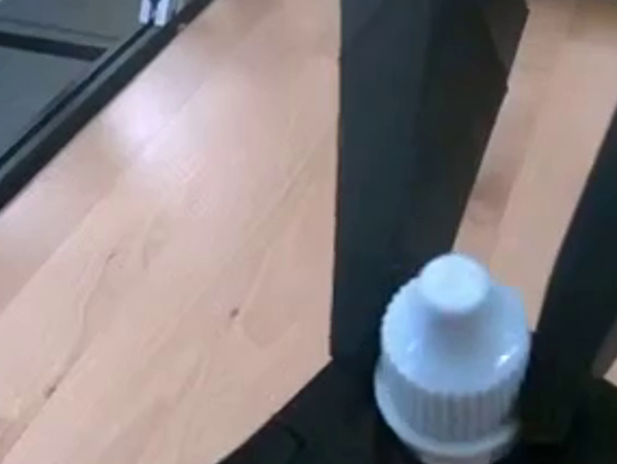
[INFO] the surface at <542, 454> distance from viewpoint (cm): 8.4
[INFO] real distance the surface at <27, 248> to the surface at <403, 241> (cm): 28.9
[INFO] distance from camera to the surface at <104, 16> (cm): 203.4
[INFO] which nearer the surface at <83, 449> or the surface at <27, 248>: surface at <83, 449>
